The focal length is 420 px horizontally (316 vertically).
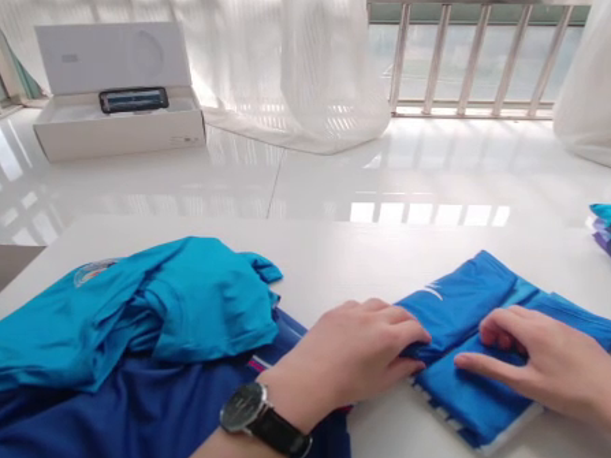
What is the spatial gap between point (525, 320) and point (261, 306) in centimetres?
24.8

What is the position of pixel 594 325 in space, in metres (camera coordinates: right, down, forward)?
(0.291, 0.120, 0.473)

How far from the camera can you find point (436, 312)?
1.615 feet

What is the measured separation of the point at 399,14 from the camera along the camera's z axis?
2.986 feet

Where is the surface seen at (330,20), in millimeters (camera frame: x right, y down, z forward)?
(59, -645, 875)

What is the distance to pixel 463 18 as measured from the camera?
92.5cm

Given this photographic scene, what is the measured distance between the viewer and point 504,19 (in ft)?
3.037

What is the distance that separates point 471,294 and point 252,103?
838mm

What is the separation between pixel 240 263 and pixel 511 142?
1043 mm

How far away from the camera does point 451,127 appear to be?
1.193 meters

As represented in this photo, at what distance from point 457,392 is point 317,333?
0.136 meters

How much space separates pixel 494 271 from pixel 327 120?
26.72 inches

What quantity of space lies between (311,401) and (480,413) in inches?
5.84

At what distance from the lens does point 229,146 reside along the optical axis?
133.1 centimetres

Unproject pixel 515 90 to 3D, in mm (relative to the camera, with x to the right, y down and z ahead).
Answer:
(593, -502, 1088)

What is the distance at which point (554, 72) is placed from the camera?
1.042 m

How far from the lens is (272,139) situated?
1.014 meters

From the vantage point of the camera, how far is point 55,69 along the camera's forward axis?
96.8cm
